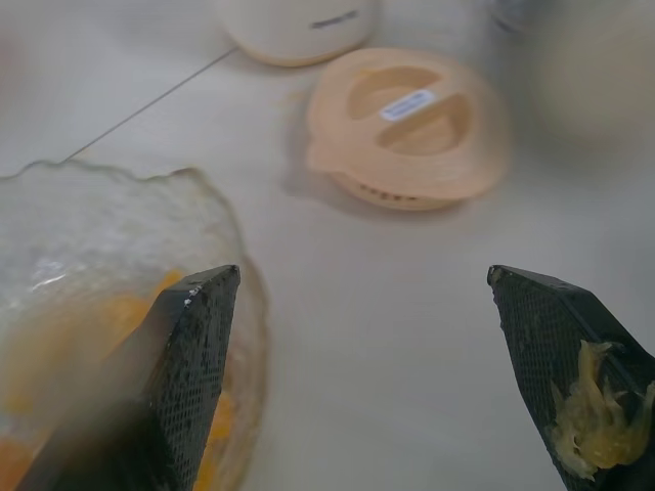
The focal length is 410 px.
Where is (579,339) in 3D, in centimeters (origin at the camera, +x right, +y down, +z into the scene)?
(4.2, 1.5, 6.7)

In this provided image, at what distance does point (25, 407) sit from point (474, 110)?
0.300 meters

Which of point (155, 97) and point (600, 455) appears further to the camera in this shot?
point (155, 97)

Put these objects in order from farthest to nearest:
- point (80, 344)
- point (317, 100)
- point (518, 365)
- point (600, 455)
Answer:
point (317, 100), point (80, 344), point (518, 365), point (600, 455)

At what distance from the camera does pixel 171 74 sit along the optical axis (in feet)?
1.012

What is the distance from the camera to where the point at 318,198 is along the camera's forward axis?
0.251 m

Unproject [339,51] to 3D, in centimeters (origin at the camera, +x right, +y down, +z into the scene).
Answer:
(0.9, -14.9, 30.6)

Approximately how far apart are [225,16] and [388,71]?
12.6 cm

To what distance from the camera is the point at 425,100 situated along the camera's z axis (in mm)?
261

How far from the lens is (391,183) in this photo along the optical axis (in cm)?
23.4

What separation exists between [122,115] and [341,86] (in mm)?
158

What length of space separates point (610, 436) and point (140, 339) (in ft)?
0.242

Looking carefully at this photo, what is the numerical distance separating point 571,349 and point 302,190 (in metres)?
0.200

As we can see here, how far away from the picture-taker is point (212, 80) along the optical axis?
0.999 ft

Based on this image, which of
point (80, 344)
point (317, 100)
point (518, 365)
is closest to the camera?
point (518, 365)

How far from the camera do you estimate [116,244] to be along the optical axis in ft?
0.712

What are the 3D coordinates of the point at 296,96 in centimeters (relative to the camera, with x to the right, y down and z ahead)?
(-2.3, -11.1, 29.5)

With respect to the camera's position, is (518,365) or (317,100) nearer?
(518,365)

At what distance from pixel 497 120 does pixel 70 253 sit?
0.269m

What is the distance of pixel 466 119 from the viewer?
0.266 meters

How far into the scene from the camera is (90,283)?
8.20 inches

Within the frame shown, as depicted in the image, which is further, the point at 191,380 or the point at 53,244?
the point at 53,244

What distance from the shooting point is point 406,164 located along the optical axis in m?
0.237
